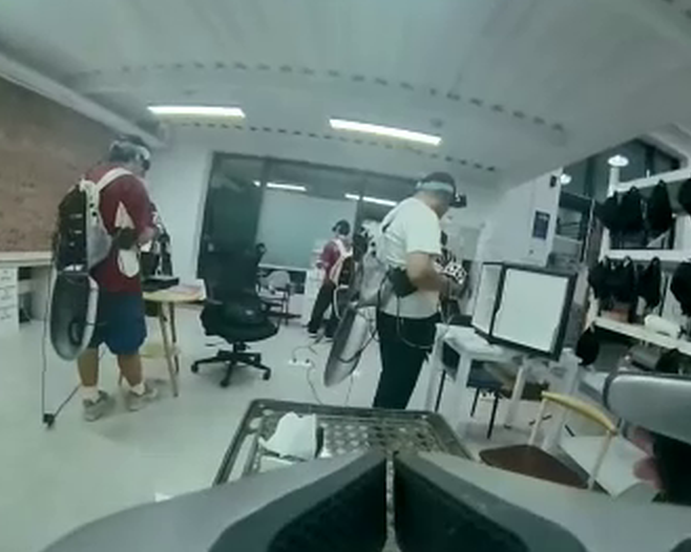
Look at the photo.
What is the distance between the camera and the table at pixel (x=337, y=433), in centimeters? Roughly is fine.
Looks like 84 centimeters.
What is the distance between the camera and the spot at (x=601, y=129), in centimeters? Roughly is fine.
Looks like 250 centimeters.
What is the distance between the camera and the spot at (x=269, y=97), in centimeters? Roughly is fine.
Looks like 364 centimeters.
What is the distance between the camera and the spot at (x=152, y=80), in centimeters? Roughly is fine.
Looks like 297 centimeters.
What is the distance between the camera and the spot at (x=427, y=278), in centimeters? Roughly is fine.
Looks like 137 centimeters.
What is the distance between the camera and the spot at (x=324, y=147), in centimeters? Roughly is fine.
Looks like 499 centimeters.
